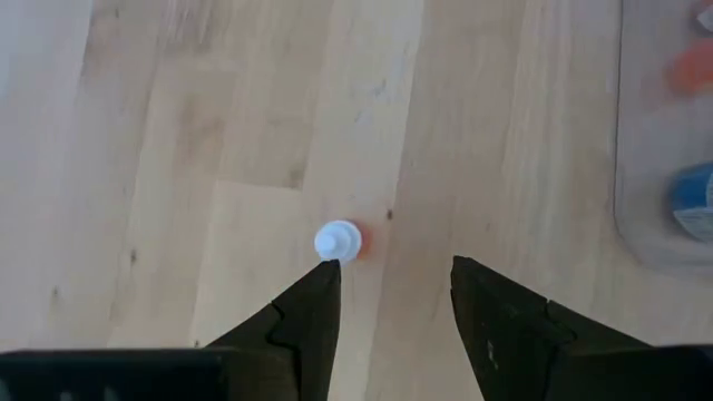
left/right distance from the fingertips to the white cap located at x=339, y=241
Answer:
left by 2.0 centimetres
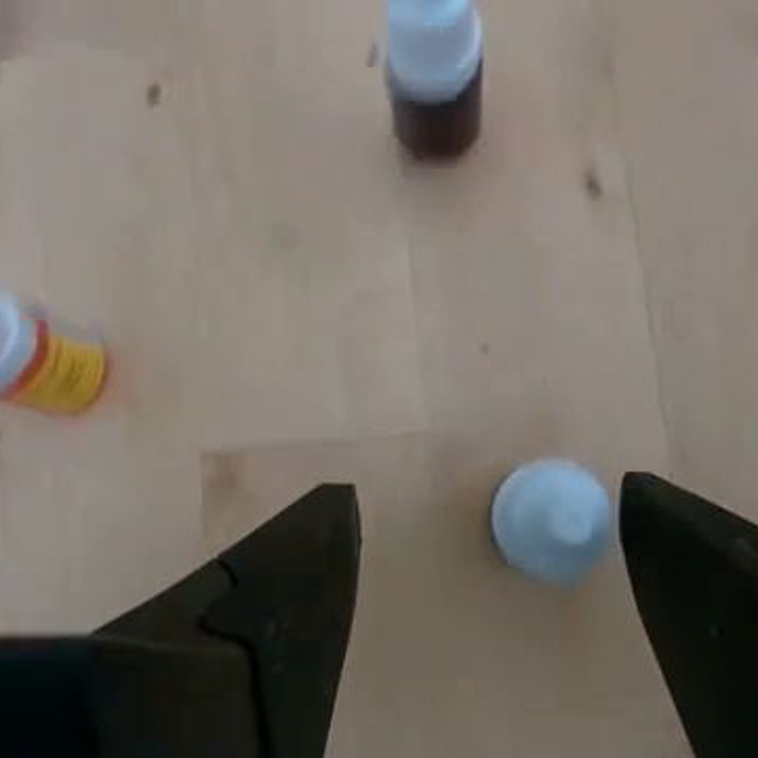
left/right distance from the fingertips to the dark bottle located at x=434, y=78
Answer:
left by 0.9 centimetres
